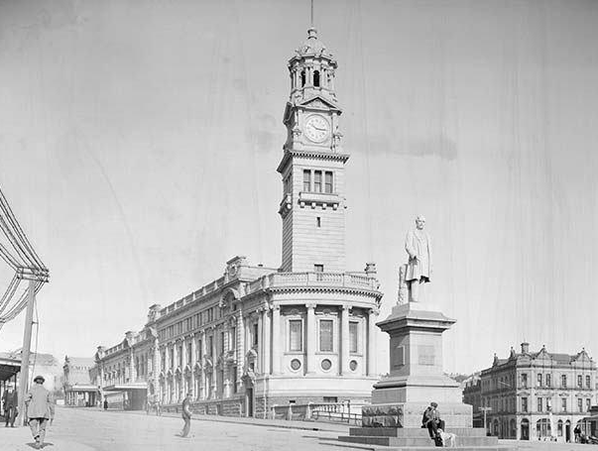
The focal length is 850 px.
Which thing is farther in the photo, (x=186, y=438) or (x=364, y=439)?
(x=186, y=438)

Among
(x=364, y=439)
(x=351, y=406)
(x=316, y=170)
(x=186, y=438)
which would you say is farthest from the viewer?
(x=316, y=170)

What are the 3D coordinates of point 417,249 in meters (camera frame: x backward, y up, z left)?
(-23.57, -0.66, -3.28)

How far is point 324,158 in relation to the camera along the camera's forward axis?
2698 inches

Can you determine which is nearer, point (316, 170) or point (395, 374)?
point (395, 374)

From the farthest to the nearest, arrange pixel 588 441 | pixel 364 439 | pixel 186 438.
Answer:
1. pixel 588 441
2. pixel 186 438
3. pixel 364 439

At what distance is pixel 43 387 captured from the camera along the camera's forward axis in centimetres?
2033

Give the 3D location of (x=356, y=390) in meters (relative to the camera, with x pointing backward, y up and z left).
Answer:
(-62.63, -12.14, -4.24)

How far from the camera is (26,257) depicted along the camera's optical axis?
31.5 meters

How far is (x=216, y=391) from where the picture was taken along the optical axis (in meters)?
75.3

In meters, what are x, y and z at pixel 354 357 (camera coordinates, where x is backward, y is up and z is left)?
(-64.27, -9.98, -4.20)

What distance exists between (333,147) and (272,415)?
22.3m

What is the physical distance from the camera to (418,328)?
22200mm

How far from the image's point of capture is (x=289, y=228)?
69201mm

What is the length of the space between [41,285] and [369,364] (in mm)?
35231

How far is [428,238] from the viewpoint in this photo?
23943 millimetres

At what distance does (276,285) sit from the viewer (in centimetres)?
6425

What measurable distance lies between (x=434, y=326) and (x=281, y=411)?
39980 millimetres

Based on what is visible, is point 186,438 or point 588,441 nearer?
point 186,438

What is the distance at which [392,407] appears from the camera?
71.3 feet

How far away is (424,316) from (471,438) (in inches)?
130

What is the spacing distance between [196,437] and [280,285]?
36.9 m

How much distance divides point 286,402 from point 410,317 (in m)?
41.7
